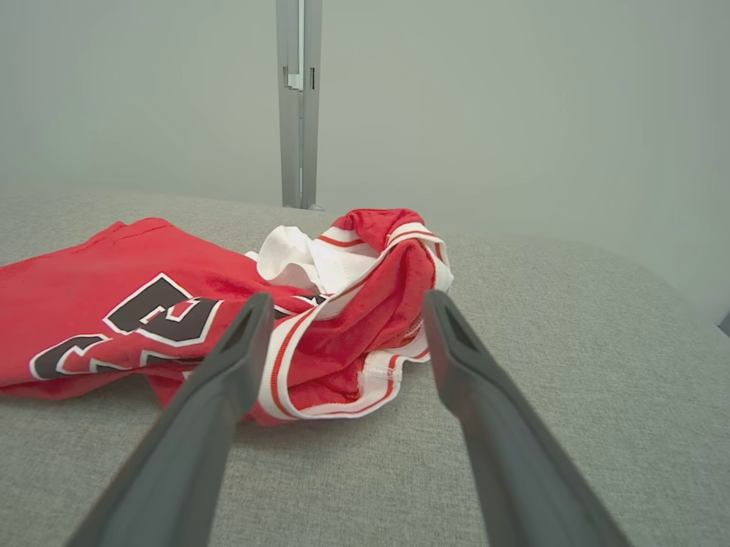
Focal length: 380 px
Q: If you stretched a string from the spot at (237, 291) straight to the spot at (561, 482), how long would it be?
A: about 18.9 cm
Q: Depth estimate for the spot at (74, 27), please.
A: about 56.3 cm
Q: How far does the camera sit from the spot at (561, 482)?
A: about 6.1 cm
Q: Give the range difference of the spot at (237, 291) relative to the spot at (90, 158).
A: about -47.8 cm
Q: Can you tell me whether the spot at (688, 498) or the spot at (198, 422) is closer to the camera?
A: the spot at (198, 422)
